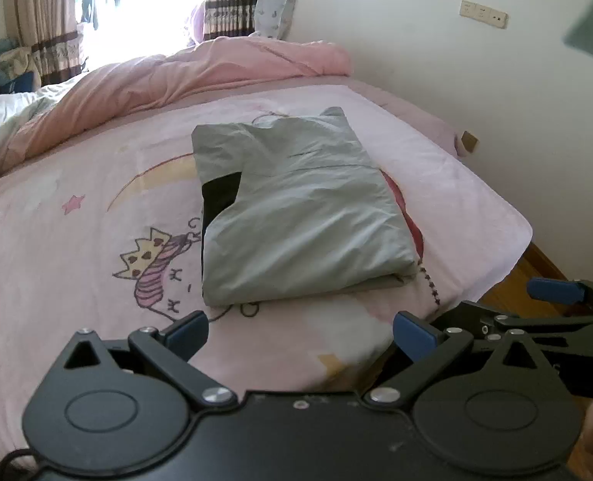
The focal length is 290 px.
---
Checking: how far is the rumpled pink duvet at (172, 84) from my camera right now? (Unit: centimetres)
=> That's 81.6 cm.
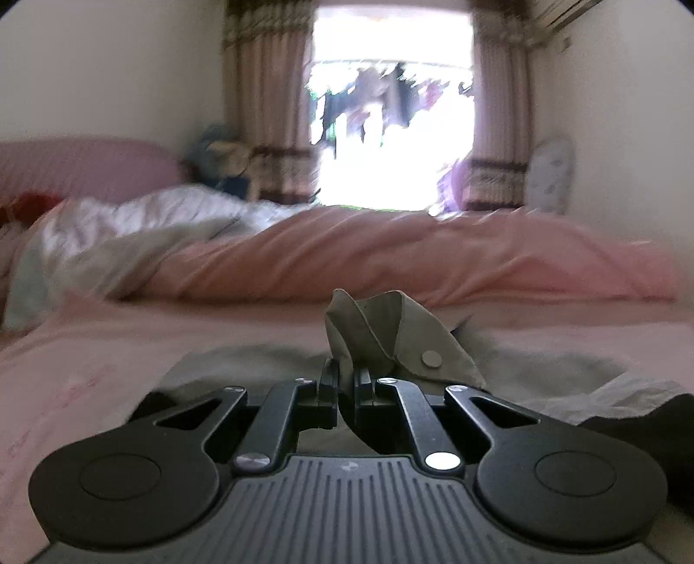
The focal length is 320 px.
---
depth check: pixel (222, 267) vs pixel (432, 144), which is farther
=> Pixel (432, 144) is deeper.
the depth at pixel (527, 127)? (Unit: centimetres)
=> 206.9 cm.
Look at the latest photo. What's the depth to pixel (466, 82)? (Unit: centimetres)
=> Looks like 218.6 cm.
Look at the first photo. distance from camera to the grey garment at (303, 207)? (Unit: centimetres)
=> Looks like 40.1 cm.
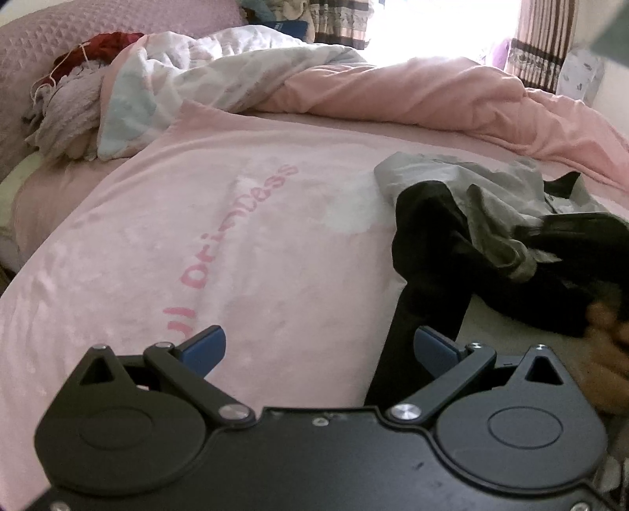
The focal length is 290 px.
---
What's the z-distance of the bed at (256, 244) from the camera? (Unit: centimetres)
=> Close to 28.3 cm.
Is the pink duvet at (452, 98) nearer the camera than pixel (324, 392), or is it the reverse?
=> Pixel (324, 392) is nearer the lens.
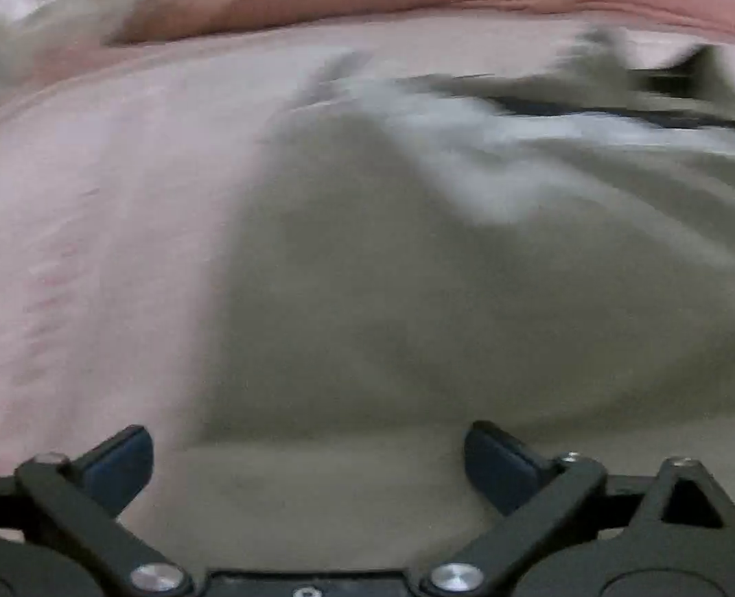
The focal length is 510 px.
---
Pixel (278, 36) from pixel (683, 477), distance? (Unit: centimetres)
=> Best guess: 69.0 cm.
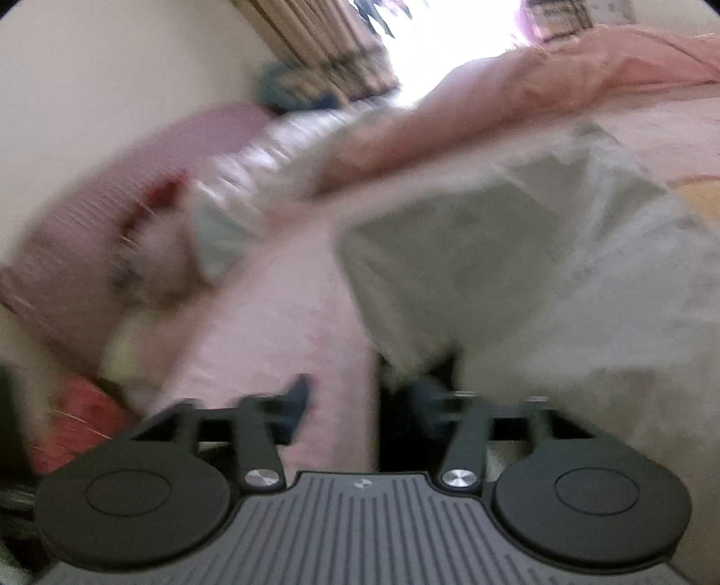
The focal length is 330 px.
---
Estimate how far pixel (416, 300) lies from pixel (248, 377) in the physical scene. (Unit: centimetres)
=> Estimated: 27.0 cm.
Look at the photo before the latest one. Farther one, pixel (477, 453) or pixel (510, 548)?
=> pixel (477, 453)
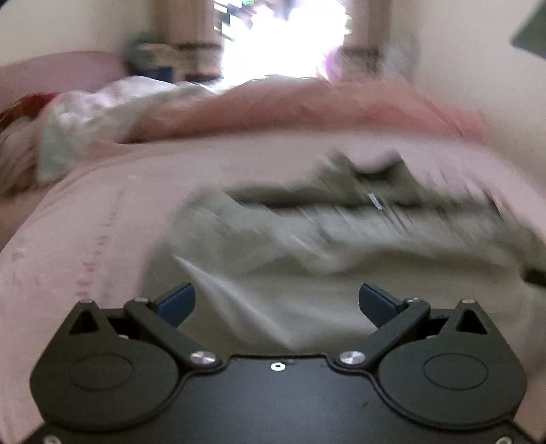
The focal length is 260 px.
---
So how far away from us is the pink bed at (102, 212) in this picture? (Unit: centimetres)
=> The depth is 38.3 cm.
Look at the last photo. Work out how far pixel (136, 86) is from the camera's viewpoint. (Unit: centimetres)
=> Around 126.7 cm.
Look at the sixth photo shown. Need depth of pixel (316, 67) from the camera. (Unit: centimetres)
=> Roughly 263.1 cm.
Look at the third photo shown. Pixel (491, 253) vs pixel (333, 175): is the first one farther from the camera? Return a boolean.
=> false
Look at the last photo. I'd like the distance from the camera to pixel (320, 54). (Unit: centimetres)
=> It's about 250.6 cm away.
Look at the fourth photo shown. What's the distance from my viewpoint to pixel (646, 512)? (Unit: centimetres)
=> Approximately 7.1 cm.
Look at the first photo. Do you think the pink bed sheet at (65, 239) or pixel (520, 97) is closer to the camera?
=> The pink bed sheet at (65, 239) is closer to the camera.
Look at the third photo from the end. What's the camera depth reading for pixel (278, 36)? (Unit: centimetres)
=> Pixel (278, 36) sits about 62.4 cm away.
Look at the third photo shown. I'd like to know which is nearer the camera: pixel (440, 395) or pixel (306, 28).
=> It's pixel (440, 395).
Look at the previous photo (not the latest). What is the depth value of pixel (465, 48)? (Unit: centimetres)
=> Approximately 217.9 cm.
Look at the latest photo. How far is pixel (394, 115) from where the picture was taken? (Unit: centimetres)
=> Around 78.9 cm.
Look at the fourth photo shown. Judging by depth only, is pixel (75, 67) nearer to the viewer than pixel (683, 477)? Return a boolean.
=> false
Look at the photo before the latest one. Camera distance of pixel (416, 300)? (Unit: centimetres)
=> Its depth is about 21.7 cm.
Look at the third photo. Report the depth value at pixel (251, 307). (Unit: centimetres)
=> Roughly 23.4 cm from the viewpoint.
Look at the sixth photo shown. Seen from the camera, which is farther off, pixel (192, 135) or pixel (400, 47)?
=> Farther: pixel (400, 47)
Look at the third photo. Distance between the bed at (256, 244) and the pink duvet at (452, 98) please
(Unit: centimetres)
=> Approximately 51.8 cm.
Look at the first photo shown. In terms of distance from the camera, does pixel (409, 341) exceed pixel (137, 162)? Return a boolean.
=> false
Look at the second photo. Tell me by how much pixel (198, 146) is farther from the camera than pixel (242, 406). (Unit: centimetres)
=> I'd say 202.4 cm.
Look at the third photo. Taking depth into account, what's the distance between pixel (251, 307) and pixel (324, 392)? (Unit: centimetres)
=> approx 9.1 cm
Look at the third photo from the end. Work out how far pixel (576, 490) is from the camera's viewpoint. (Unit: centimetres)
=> About 8.1 cm from the camera.
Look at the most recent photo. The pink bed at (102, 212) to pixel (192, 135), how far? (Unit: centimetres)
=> The distance is about 42.6 cm.
